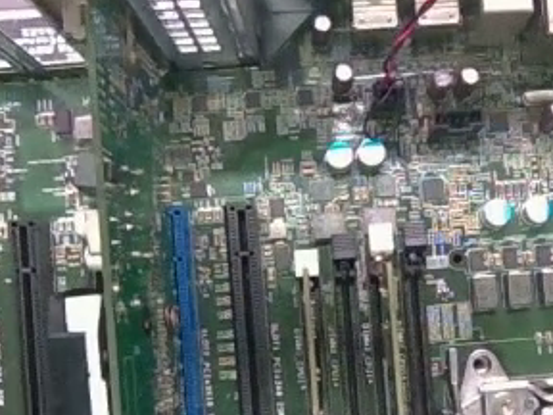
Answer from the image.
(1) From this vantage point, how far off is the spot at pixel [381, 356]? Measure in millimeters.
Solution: Looks like 221 mm.
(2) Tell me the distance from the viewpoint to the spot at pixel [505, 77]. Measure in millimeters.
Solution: I'd estimate 230 mm.
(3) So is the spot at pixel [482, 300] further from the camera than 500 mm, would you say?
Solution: no
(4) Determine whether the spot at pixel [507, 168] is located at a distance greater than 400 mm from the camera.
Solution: no
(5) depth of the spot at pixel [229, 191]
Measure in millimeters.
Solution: The depth is 232 mm.
